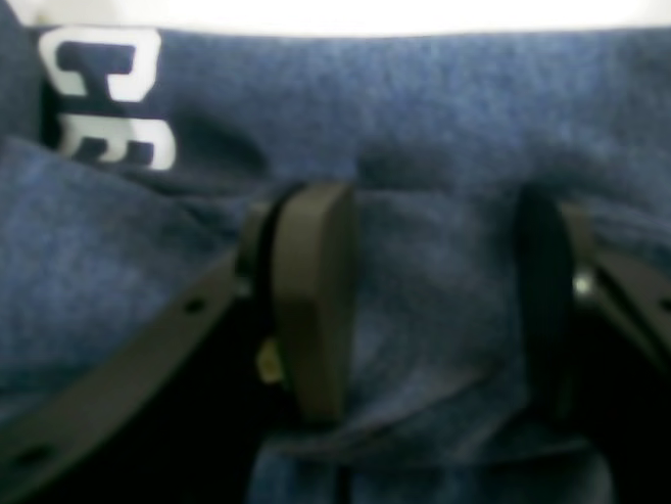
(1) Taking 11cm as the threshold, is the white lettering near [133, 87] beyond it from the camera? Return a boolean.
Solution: True
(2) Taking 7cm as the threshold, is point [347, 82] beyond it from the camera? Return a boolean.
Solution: True
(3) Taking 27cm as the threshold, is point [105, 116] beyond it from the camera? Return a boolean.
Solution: False
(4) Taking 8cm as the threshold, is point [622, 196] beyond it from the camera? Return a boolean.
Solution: True
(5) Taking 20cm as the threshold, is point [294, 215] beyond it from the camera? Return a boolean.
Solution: False
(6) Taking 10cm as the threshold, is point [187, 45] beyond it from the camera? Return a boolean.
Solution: True
